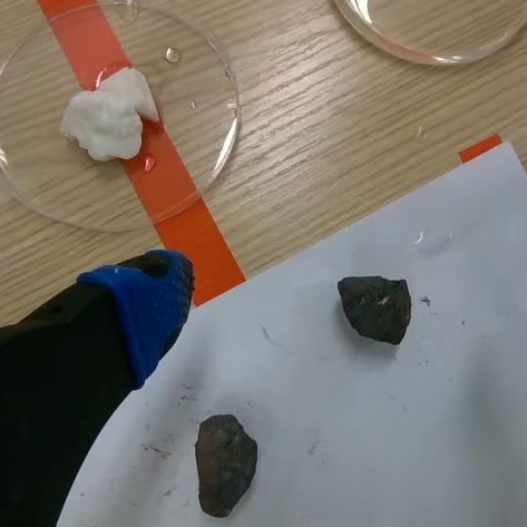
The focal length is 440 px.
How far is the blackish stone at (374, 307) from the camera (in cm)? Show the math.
Real size ≈ 2.1 cm
Edge pixels: (374, 276), (374, 339)
Size in the image = 339 - 276 = 63 px
Distance from the camera = focal length · real size / size in the image = 440 · 2.1 / 63 = 14.7 cm
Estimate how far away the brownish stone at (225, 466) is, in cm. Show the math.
Real size ≈ 1.9 cm
Edge pixels: (196, 466), (255, 466)
Size in the image = 255 - 196 = 59 px
Distance from the camera = focal length · real size / size in the image = 440 · 1.9 / 59 = 14.2 cm
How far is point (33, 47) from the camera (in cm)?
16.5
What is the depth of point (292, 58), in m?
0.17
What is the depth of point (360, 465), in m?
0.15
